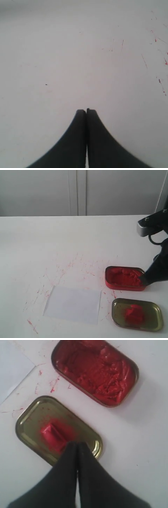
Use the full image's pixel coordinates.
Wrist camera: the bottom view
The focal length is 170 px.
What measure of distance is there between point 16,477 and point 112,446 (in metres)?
0.16

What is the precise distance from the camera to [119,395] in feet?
0.91

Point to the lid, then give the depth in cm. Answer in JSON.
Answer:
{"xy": [31, 424], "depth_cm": 27.2}

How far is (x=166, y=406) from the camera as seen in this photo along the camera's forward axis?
0.982 ft

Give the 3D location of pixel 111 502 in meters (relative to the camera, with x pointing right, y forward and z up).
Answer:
(0.010, 0.063, -0.028)

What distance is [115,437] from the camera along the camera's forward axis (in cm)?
29.0

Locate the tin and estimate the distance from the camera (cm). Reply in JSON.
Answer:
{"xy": [95, 371], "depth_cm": 28.0}

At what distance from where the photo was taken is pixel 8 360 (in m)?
0.27

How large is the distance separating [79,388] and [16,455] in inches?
5.75

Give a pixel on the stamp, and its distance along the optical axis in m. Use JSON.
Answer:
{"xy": [52, 433], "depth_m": 0.252}

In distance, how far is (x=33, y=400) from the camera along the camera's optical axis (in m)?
0.27

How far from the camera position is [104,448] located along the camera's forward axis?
0.948ft

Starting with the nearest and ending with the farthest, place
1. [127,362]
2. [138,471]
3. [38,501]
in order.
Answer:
[38,501], [127,362], [138,471]

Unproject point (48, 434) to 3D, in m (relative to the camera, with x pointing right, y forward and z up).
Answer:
(-0.052, 0.250, -0.015)

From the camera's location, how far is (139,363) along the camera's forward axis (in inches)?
11.57

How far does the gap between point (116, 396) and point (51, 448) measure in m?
0.13

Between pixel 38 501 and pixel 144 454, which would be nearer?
pixel 38 501

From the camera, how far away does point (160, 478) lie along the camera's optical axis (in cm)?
29.9

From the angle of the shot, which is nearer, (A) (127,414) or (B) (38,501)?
(B) (38,501)

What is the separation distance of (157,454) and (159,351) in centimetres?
17.5
